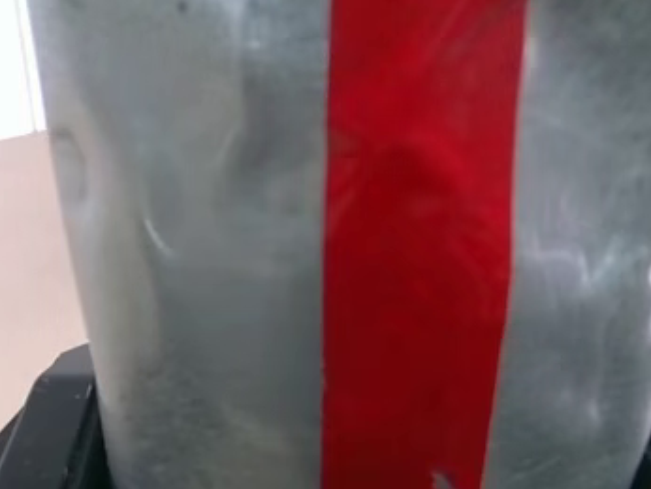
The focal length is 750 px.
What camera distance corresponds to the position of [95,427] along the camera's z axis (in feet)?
0.218

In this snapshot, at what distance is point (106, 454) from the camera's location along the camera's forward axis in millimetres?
66

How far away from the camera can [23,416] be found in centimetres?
6.7

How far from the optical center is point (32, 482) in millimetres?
60

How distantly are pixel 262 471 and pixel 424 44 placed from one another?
0.111 feet

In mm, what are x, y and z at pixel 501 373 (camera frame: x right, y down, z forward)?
(13, 10, 55)

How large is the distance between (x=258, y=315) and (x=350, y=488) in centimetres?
1.6

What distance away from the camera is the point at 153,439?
0.189 feet

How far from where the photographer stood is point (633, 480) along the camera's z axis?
0.066 meters

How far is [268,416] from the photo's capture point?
0.179 ft

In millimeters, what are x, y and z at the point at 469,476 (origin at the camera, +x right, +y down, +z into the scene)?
(11, 18, 58)

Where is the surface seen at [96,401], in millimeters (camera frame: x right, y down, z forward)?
(-22, 15, 70)

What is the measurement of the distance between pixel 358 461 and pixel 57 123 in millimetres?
35

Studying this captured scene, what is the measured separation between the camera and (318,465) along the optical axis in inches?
2.20

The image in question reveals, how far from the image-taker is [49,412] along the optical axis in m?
0.068
